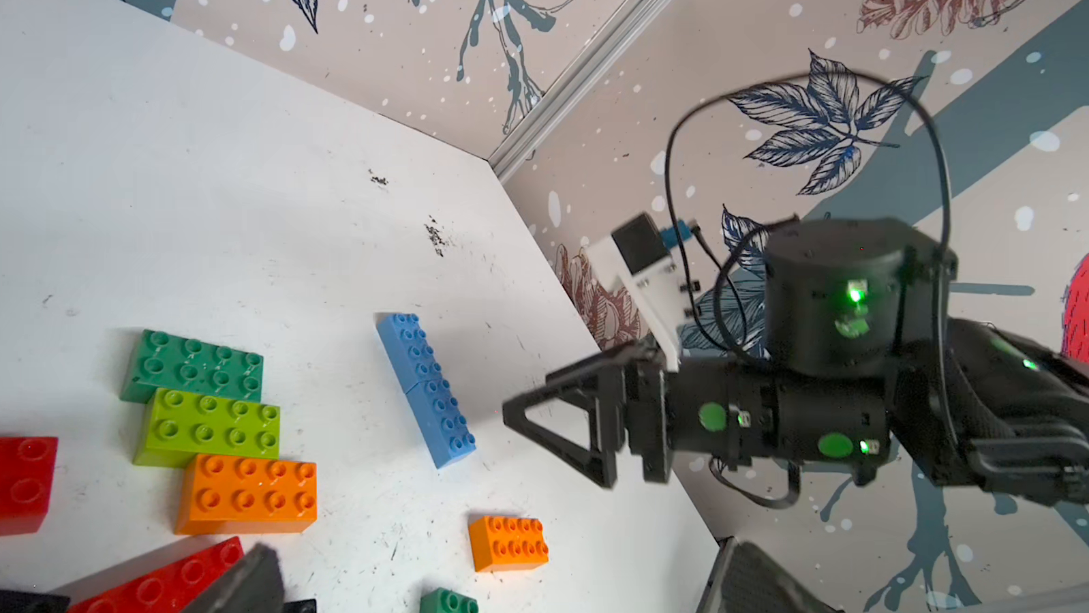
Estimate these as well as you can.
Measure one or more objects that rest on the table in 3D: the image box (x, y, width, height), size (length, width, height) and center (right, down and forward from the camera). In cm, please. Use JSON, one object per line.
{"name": "lime green toy brick", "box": [121, 330, 143, 73], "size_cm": [6.3, 3.1, 2.4], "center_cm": [-19.7, 3.8, 24.4]}
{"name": "orange toy brick", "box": [469, 516, 80, 56], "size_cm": [6.3, 3.3, 2.1], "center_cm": [-2.8, 17.5, 35.7]}
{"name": "blue toy brick", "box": [406, 378, 70, 90], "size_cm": [6.4, 2.7, 2.3], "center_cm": [-8.6, 9.0, 37.3]}

